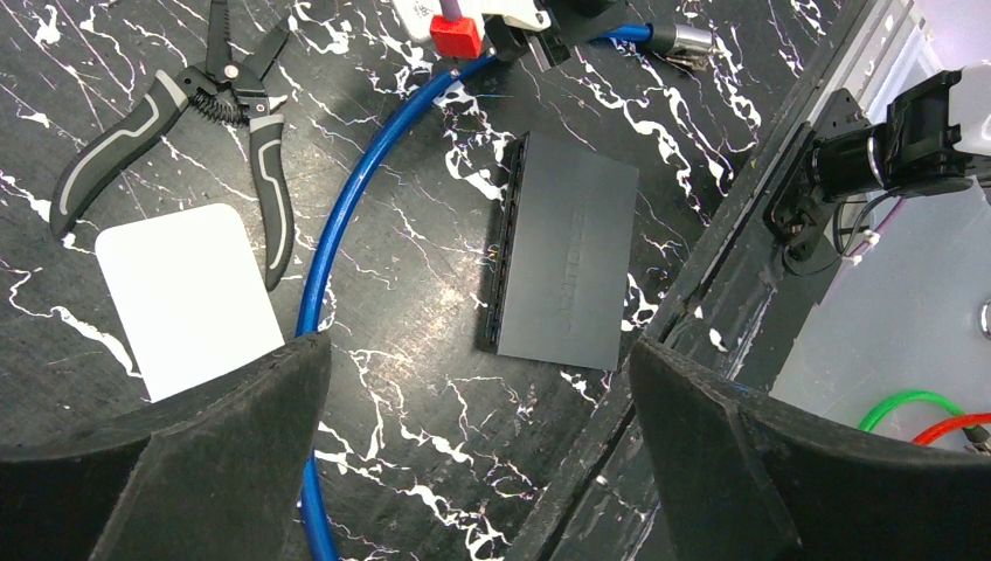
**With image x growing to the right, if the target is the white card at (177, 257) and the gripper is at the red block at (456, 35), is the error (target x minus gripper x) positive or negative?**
negative

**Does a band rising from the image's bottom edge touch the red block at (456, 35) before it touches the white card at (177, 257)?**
no

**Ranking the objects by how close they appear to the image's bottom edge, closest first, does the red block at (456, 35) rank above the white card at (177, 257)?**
no

